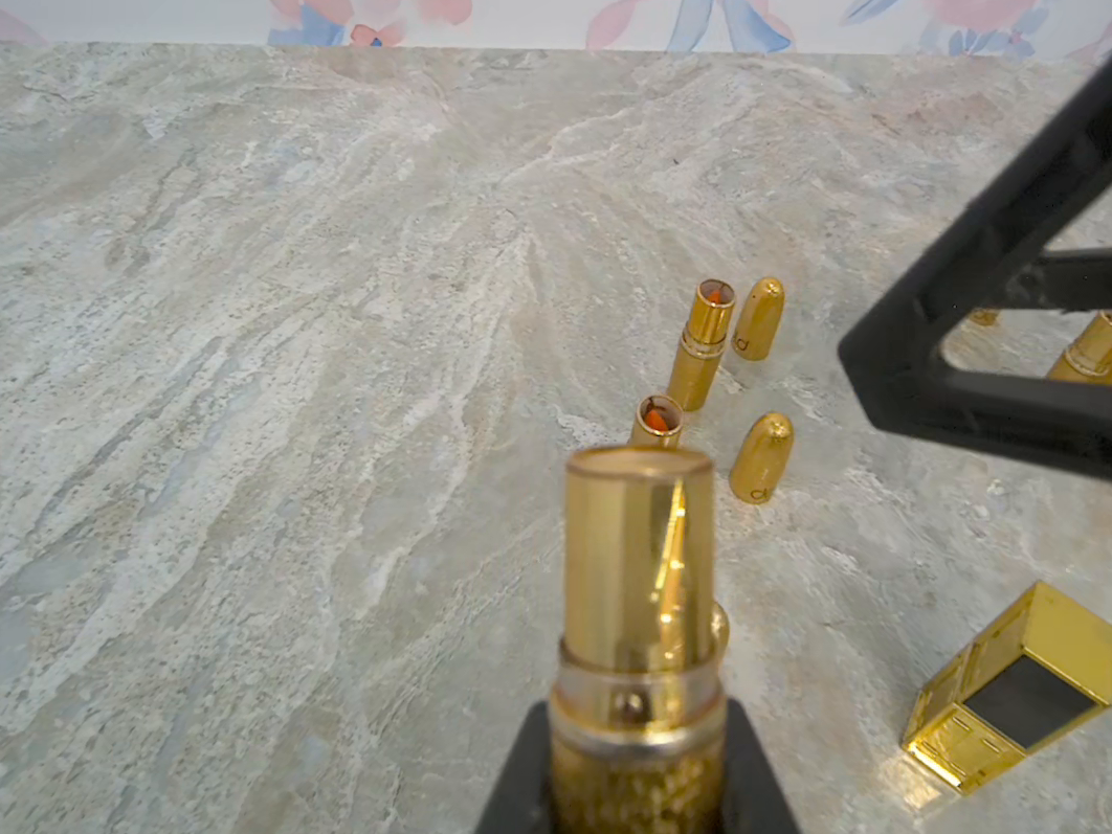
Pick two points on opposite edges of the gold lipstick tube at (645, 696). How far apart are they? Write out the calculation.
Real span ≈ 1.8 cm
Opposite edges: (550, 696), (724, 696)
Span in the image = 724 − 550 = 174 px
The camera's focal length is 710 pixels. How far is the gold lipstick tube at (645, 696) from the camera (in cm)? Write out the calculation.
Depth = focal length × real span ÷ span in the image = 710 × 1.8 ÷ 174 = 7.3 cm
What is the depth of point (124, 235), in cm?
33.7
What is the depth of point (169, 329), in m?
0.304
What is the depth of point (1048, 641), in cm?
18.3
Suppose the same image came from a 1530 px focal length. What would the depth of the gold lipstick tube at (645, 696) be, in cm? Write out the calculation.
Depth = focal length × real span ÷ span in the image = 1530 × 1.8 ÷ 174 = 15.8 cm
